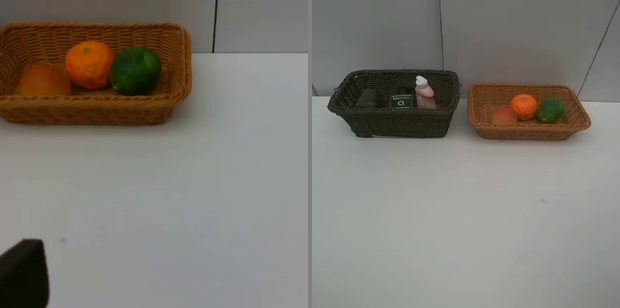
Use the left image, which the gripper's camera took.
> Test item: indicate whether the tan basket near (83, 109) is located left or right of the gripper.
left
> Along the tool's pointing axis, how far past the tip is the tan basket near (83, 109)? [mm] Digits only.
397
